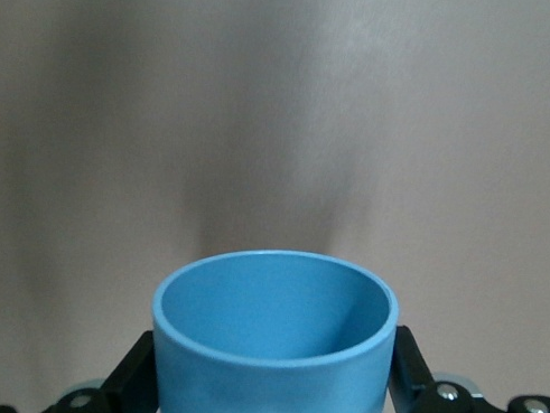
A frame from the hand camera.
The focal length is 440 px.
<question>For this image, determine the depth of pixel (384, 90). A rough figure will do.</question>
<answer>229 millimetres</answer>
<question>For this image, determine the depth of pixel (65, 157). A rough figure will do.</question>
<answer>226 millimetres</answer>
<question>For this image, determine the depth of pixel (155, 345). A rough figure will do.</question>
<answer>134 millimetres</answer>
<question>For this image, determine the depth of pixel (267, 44). A rough figure will do.</question>
<answer>227 millimetres</answer>
<question>For this image, determine the depth of pixel (275, 253). A rough figure will do.</question>
<answer>180 millimetres</answer>
<question>For this image, determine the depth of pixel (226, 58). A rough figure will do.</question>
<answer>227 millimetres</answer>
